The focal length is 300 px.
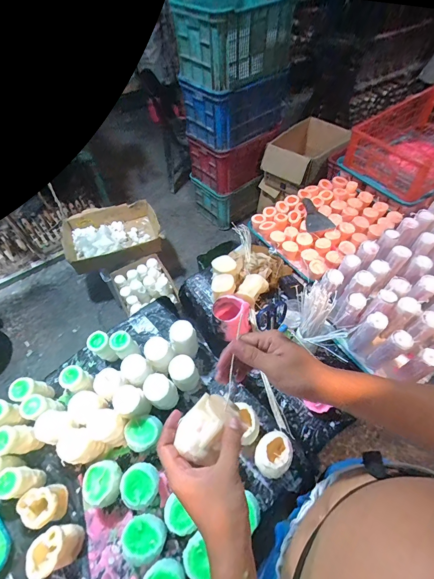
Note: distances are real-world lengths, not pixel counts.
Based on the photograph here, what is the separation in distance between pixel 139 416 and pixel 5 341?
1.25m

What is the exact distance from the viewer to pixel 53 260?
6.167 feet

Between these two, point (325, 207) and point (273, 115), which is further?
point (273, 115)

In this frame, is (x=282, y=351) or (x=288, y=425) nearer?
(x=282, y=351)

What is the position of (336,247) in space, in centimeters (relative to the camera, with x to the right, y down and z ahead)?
(37.1, -13.1, 91.7)

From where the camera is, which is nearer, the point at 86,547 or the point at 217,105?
the point at 86,547

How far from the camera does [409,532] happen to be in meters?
0.26

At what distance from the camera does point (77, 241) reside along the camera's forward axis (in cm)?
151.1

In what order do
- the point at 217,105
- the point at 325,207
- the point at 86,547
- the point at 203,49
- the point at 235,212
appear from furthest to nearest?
the point at 235,212, the point at 217,105, the point at 203,49, the point at 325,207, the point at 86,547

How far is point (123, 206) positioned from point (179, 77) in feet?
2.25

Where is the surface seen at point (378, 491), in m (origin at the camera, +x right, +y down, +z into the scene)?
(0.183, 0.228, 0.334)

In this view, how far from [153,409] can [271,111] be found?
5.107 feet

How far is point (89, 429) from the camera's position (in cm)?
62.1

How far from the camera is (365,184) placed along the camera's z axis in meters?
1.04

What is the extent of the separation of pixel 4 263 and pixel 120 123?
127.1 centimetres

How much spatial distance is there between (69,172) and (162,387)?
176.1 centimetres

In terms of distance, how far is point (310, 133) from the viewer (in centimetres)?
194.1

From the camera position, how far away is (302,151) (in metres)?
1.72

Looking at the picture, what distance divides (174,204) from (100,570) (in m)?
1.99

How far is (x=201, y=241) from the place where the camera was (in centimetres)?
192.3

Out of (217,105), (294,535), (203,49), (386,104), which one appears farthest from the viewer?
(386,104)

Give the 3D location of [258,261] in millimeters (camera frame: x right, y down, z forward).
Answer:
(126, -86, 899)

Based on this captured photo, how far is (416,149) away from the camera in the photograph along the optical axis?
1.09m
